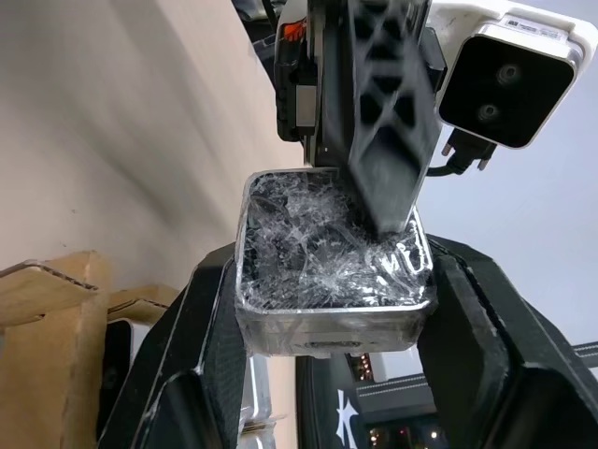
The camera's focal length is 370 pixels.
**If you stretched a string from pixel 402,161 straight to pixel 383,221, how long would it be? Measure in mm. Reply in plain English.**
Measured point to point, pixel 402,161 and pixel 383,221 are 14 mm apart.

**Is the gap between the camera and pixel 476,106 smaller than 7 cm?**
No

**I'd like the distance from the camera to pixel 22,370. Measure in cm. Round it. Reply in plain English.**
The depth of pixel 22,370 is 11 cm.

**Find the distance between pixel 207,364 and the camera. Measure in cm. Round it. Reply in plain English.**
From the lens, pixel 207,364 is about 6 cm away.

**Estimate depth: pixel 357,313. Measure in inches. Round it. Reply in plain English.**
Along the camera's viewing axis, pixel 357,313 is 3 in out.

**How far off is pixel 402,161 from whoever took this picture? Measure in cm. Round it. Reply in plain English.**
The estimated depth of pixel 402,161 from the camera is 8 cm.

